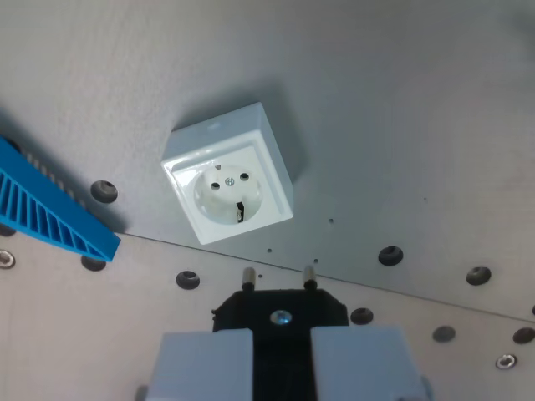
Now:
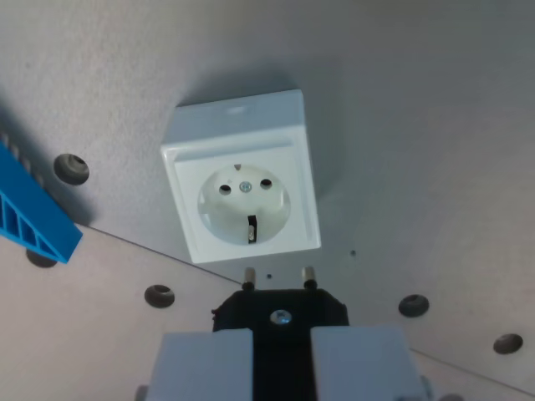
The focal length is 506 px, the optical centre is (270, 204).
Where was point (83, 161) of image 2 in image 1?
[111, 184]
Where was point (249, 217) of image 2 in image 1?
[237, 204]
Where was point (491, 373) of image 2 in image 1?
[471, 303]
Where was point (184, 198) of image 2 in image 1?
[184, 197]
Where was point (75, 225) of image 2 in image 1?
[114, 233]
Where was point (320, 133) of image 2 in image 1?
[283, 131]
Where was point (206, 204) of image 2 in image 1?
[202, 199]
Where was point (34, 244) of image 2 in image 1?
[85, 250]
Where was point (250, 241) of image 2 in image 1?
[239, 220]
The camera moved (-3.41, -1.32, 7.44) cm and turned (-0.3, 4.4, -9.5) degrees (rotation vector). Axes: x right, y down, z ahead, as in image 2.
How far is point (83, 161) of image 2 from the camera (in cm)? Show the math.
Match in image 1: (111, 184)
Lens distortion: small
With the camera's turn undone = (111, 184) rotated by (0.3, -4.4, 9.5) degrees = (73, 151)
Parallax in x = 73 - 83 = -10 px
Pixels from centre = 73 - 270 = -197 px
Depth = (focal length * move right - pixels from centre * move ahead) / parallax = (506 * (-3.41) - (-197) * 7.44) / (-10) = (-1725.46 - (-1465.68)) / (-10) = -259.78 / (-10) = 26.0 cm
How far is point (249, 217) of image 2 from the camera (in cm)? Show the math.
Match in image 1: (237, 204)
Lens distortion: small
With the camera's turn undone = (237, 204) rotated by (0.3, -4.4, 9.5) degrees = (199, 193)
Parallax in x = 199 - 249 = -50 px
Pixels from centre = 199 - 270 = -71 px
Depth = (focal length * move right - pixels from centre * move ahead) / parallax = (506 * (-3.41) - (-71) * 7.44) / (-50) = (-1725.46 - (-528.24)) / (-50) = -1197.22 / (-50) = 23.9 cm
